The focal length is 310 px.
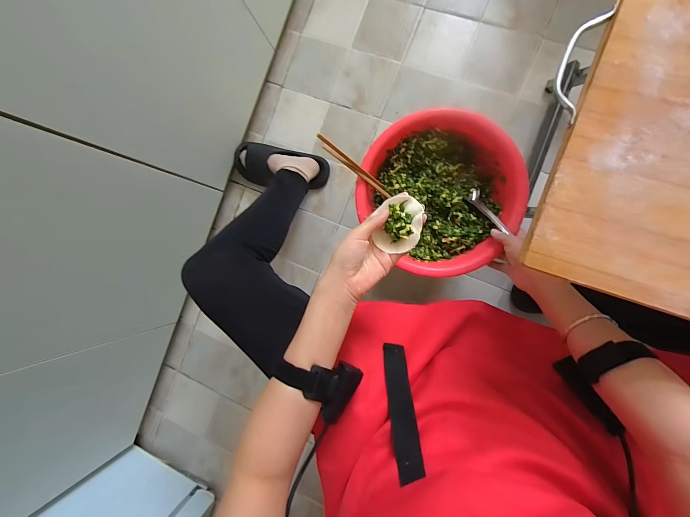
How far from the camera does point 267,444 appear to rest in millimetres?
311

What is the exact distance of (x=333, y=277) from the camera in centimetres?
36.5

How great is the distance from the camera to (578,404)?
0.380 metres

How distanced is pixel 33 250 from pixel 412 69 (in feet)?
2.927

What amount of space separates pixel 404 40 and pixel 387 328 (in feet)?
2.619

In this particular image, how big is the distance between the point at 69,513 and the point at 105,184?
38.52 inches

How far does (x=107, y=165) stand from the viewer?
1.774 feet

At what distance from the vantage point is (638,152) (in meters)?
0.250

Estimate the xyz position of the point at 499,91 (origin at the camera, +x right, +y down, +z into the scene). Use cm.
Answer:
(40.1, -43.3, 79.9)

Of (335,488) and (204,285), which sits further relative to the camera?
(204,285)

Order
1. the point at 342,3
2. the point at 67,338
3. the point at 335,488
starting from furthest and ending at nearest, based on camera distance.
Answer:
the point at 342,3, the point at 67,338, the point at 335,488

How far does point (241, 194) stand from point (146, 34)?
17.30 inches

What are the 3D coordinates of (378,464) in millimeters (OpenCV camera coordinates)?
(41, 252, 376)

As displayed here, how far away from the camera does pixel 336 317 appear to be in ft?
1.179

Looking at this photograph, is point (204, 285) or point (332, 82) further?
point (332, 82)

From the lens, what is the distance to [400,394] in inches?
16.28

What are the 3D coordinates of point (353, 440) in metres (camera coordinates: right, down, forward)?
(0.011, 0.238, 0.403)

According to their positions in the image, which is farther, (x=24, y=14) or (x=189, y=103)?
(x=189, y=103)

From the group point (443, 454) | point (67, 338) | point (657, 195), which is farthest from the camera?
point (67, 338)

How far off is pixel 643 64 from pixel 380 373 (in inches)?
16.80

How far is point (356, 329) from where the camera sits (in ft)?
1.584

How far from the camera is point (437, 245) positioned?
0.578 metres

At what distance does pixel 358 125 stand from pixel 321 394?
735mm
